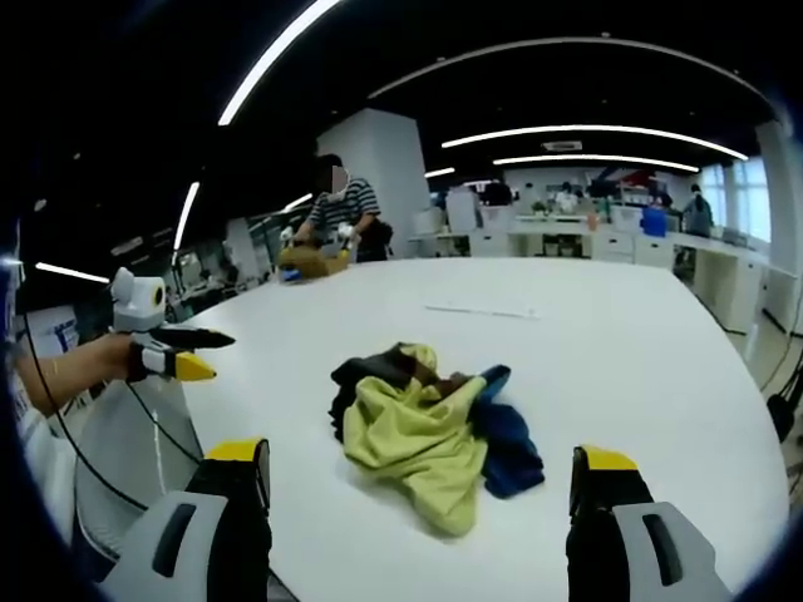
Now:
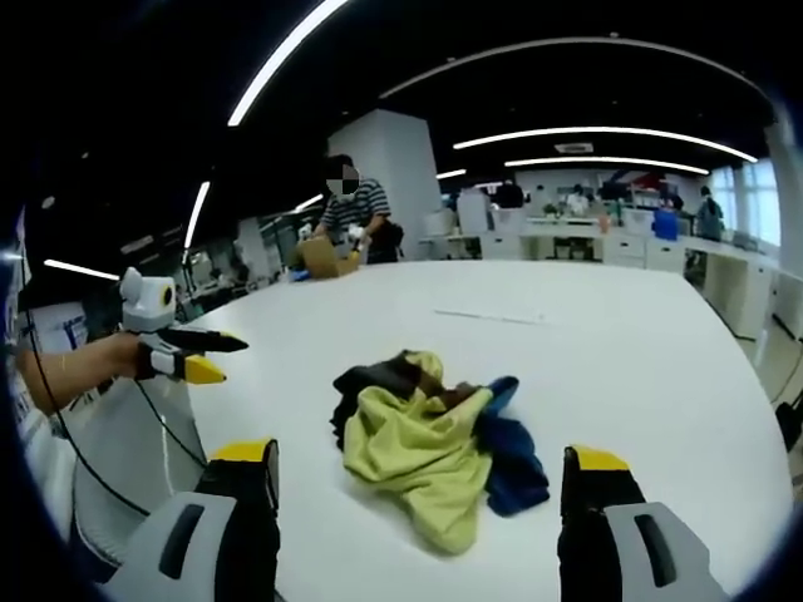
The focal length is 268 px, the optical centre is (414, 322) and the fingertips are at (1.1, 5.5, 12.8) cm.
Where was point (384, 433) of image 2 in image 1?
[382, 421]
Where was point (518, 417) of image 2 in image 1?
[511, 402]
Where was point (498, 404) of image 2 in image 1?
[491, 391]
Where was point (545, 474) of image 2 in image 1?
[539, 456]
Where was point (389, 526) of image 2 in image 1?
[391, 511]
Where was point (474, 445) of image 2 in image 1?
[470, 431]
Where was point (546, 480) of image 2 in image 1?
[540, 463]
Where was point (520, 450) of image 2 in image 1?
[515, 435]
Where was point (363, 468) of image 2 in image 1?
[363, 455]
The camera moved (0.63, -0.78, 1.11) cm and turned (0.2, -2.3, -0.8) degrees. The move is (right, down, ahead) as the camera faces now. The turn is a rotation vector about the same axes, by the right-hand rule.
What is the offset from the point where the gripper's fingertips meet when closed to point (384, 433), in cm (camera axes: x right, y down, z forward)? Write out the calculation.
Match in image 1: (382, 421)
Lens distortion: too large to triangulate
Depth by eye ≈ 23.2 cm
Right of the camera ≈ -2.7 cm
Down from the camera ≈ 10.3 cm
From the fingertips = (right, down, depth) - fingertips = (-2.7, 10.3, 23.2) - (1.1, 5.5, 12.8) = (-3.8, 4.8, 10.4) cm
Between the fingers? no
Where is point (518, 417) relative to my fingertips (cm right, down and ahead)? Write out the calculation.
Match in image 1: (511, 402)
Lens distortion: small
With the camera's turn undone = (511, 402) rotated by (-0.2, 2.3, 0.8) degrees = (522, 406)
Shift in y = 406 - 417 = -11 px
Pixels from centre = 406 - 322 = 84 px
Depth = (focal length * move down - pixels from centre * move ahead) / shift = (268 * (-0.78) - 84 * 1.11) / (-11) = (-209.04 - 93.24) / (-11) = -302.28 / (-11) = 27.5 cm
Right of the camera ≈ 11.9 cm
Down from the camera ≈ 10.8 cm
From the fingertips = (right, down, depth) - fingertips = (11.9, 10.8, 27.5) - (1.1, 5.5, 12.8) = (10.8, 5.3, 14.7) cm
Between the fingers? no
